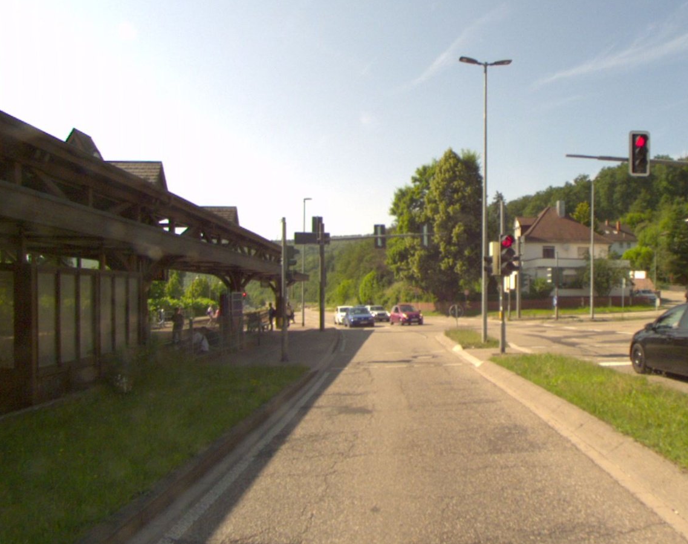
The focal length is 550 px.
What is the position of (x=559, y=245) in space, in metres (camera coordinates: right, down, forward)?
(24.58, -3.04, 59.27)

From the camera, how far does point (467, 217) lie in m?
56.1

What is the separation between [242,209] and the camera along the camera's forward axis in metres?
31.7

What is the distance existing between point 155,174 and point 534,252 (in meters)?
47.4

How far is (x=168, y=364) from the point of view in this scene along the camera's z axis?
12589 millimetres

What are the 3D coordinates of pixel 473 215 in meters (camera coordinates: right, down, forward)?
(13.88, -5.84, 56.17)

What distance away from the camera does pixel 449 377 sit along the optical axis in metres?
12.0

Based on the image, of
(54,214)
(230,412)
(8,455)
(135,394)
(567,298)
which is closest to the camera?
(8,455)

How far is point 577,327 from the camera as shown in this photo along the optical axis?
94.3 ft

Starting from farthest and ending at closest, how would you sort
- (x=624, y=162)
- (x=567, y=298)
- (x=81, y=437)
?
(x=567, y=298), (x=624, y=162), (x=81, y=437)

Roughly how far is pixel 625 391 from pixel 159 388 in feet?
26.8

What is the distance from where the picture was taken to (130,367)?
1055cm

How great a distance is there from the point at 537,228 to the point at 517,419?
5765 cm

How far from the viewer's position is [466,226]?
54.9 metres

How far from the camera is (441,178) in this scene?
56562mm

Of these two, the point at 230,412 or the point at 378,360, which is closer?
the point at 230,412

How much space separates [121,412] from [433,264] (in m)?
47.2

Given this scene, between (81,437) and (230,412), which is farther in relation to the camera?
(230,412)

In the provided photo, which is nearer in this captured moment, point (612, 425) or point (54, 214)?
point (612, 425)

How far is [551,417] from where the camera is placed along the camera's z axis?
6.98m

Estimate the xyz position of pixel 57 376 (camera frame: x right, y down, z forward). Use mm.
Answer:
(-4576, 1734, 9767)

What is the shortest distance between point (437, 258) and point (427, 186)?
10.1m

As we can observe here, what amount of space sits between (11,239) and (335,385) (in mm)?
6118
